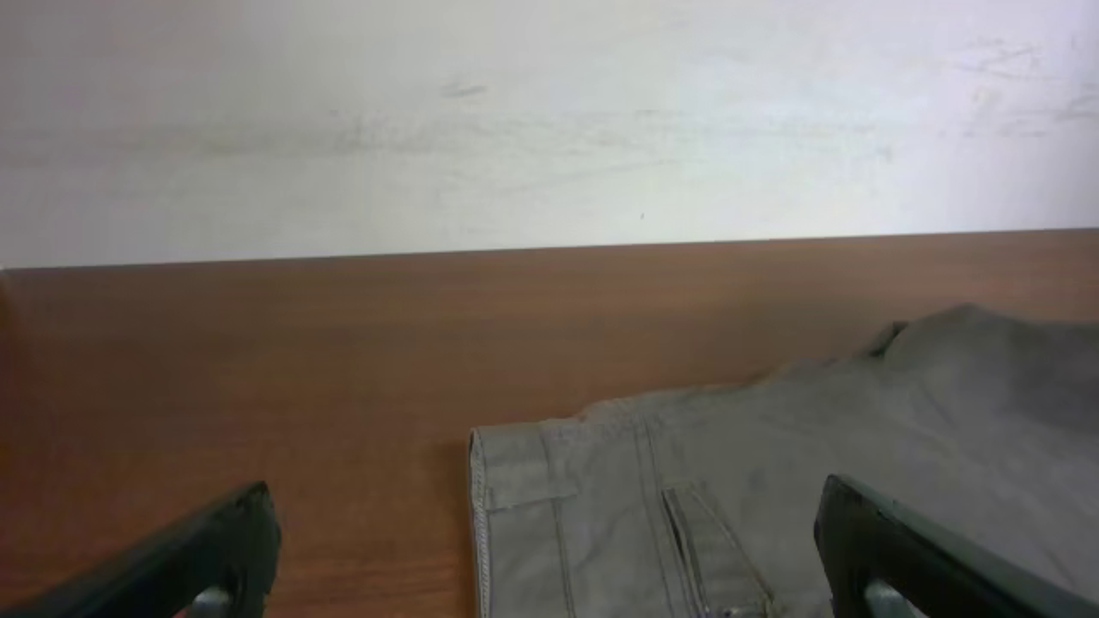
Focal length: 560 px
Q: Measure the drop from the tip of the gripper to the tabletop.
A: The tips are 7.1 in up.
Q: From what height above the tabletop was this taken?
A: It's 10.1 in up.
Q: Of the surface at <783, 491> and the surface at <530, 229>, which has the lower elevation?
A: It's the surface at <783, 491>.
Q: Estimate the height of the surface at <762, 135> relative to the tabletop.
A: It's 4.6 in up.
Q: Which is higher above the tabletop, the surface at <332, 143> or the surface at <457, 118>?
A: It's the surface at <457, 118>.
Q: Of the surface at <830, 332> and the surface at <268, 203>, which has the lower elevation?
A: The surface at <830, 332> is lower.
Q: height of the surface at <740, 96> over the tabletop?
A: Its height is 6.2 in.
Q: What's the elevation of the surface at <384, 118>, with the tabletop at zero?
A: Its height is 5.7 in.
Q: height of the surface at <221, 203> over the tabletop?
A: Its height is 2.5 in.
